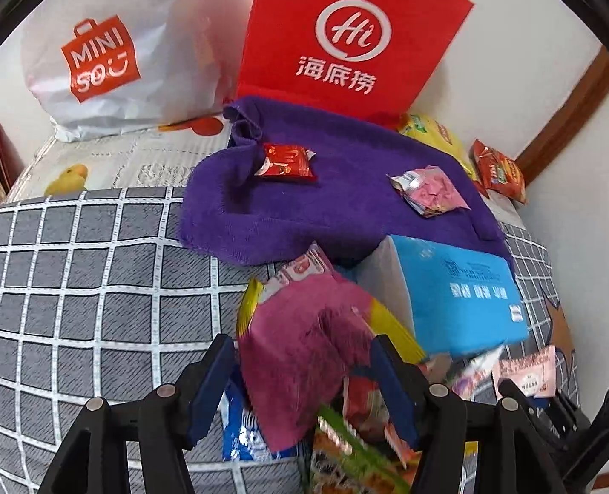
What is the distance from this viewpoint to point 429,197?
0.261 m

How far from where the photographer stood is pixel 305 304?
0.426 feet

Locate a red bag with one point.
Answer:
[349,41]

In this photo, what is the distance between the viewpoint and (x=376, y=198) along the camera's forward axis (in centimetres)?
27.3

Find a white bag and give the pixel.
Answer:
(102, 62)

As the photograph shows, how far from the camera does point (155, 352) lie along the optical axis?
0.446 ft

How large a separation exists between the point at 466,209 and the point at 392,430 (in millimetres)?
306

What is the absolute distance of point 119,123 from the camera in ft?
0.758

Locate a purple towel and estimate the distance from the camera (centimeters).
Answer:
(349,180), 27.9 centimeters

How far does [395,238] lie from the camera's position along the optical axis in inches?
6.75

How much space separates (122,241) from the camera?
0.166 meters

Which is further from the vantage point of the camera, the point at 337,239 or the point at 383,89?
the point at 383,89

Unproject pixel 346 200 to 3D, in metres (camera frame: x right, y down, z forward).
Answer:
(0.041, -0.047, 0.257)

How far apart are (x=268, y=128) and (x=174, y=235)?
0.610 ft

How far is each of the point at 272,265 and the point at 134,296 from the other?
0.104m

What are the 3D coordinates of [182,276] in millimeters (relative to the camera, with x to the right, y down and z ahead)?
(-86, 20, 170)

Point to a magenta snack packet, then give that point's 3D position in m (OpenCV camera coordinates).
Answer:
(302, 359), at (-0.001, 0.054, 0.119)

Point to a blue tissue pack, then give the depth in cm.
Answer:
[455,291], 15.6 cm

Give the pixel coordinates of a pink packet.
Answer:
(429, 189)

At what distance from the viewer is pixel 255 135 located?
260 millimetres

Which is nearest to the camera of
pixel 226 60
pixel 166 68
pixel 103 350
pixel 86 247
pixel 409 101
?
pixel 103 350

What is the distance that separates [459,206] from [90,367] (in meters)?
0.381

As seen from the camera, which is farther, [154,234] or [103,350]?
[154,234]
